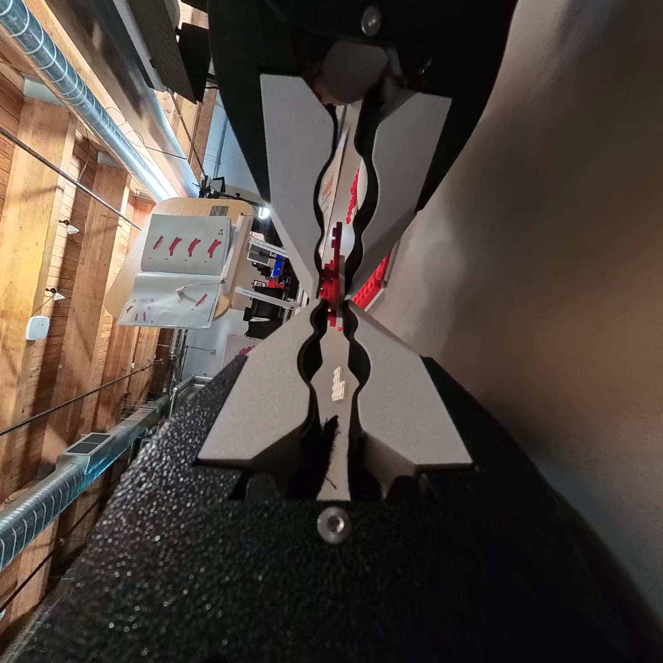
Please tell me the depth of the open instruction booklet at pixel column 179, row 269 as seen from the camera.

55.5 centimetres

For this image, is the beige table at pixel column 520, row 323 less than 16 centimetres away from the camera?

yes

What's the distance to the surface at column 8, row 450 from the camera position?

287.8 centimetres

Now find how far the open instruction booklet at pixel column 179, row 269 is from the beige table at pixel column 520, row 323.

60.1 centimetres

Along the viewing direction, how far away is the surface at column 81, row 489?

348.8 centimetres

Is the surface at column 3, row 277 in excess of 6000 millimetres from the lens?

no

